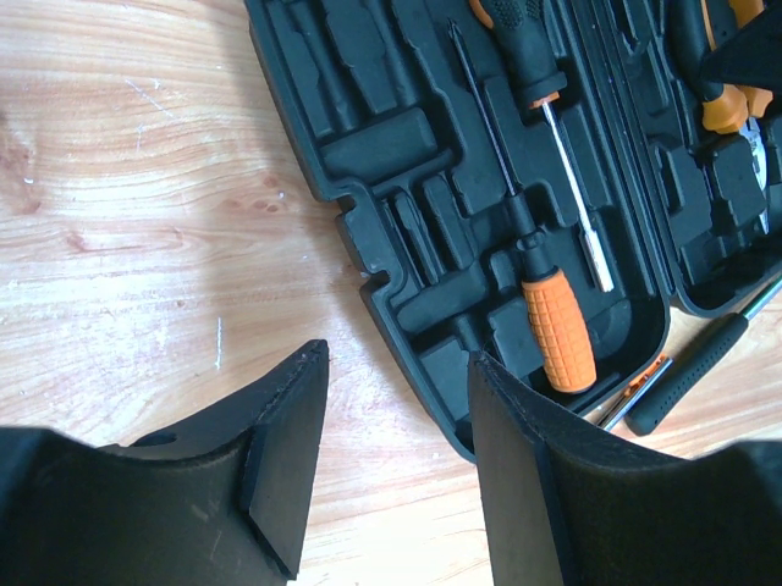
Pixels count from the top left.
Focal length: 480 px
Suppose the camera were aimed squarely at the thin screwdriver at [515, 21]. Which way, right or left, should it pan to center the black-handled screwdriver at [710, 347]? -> right
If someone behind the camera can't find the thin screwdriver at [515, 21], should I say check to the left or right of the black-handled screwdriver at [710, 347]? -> left
